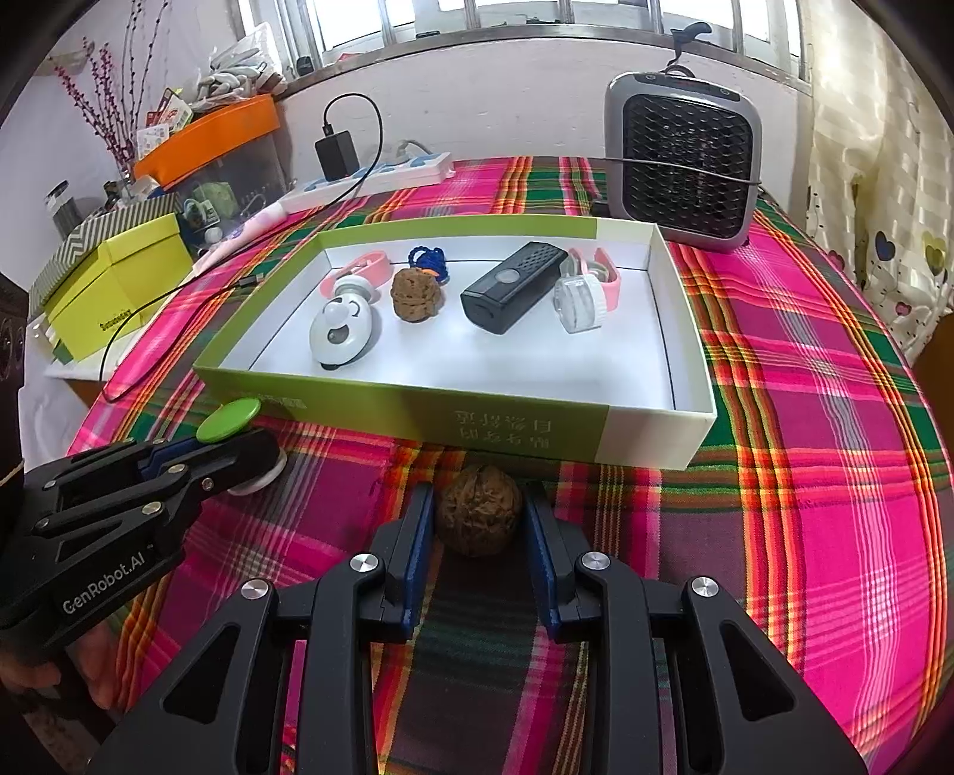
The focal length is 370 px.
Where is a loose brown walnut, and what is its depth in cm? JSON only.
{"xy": [477, 510], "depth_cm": 10.5}
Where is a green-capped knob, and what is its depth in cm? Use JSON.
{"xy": [230, 419], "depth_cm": 12.6}
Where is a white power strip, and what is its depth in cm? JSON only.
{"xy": [382, 172], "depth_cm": 38.4}
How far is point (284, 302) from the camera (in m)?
0.222
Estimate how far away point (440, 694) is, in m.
0.088
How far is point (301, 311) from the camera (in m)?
0.233
